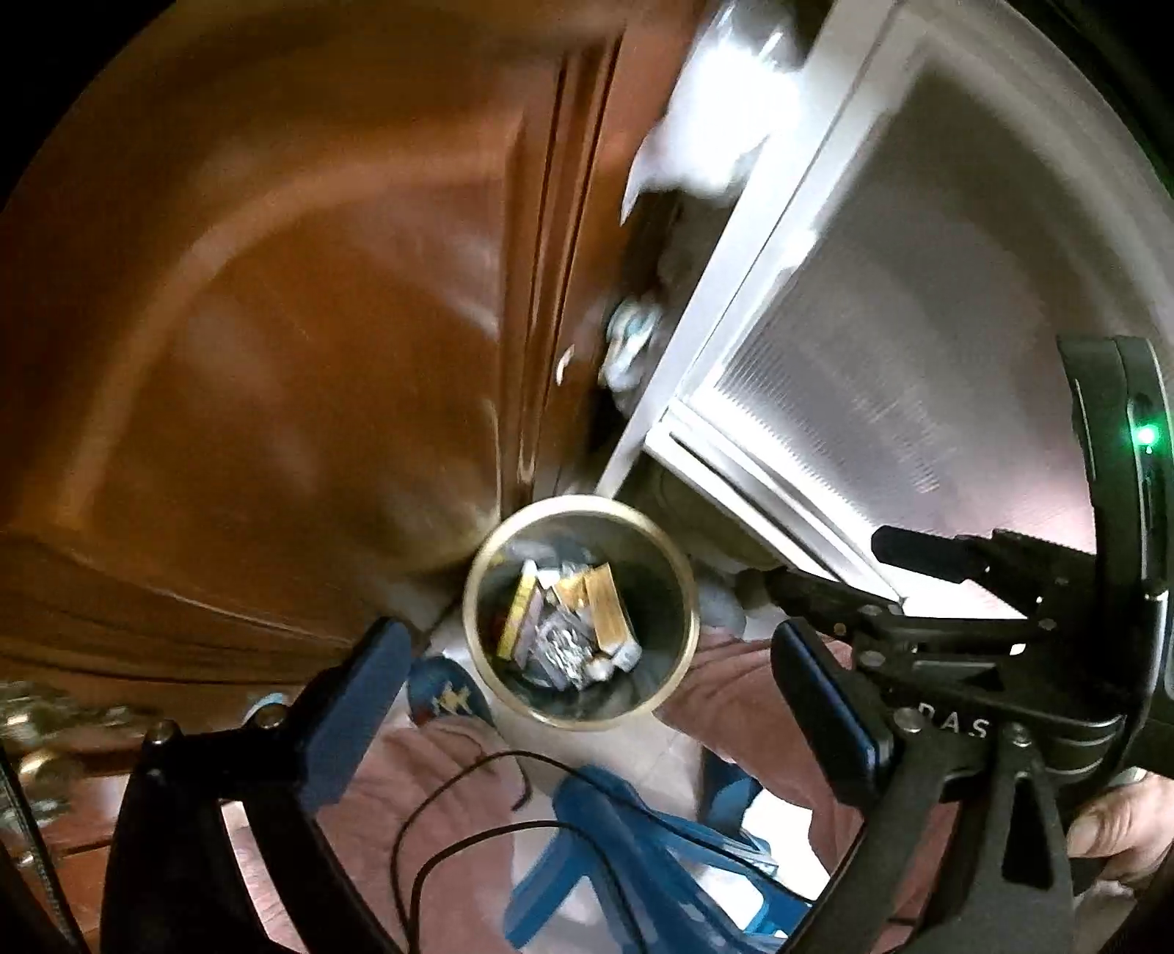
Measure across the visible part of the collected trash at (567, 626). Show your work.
Physical size ≈ 15.6 cm
Edges: (504, 623), (631, 629)
Size in the image = √((631 - 504)² + (629 - 623)²) = 127 px
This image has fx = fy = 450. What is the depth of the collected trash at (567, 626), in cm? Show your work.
Depth = focal length · physical size / size in the image = 450 · 15.6 / 127 = 55.3 cm
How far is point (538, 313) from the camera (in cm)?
21.4
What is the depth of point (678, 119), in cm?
12.2
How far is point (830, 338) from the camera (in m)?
0.202
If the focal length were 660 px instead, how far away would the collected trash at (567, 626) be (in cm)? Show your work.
Depth = focal length · physical size / size in the image = 660 · 15.6 / 127 = 81.1 cm
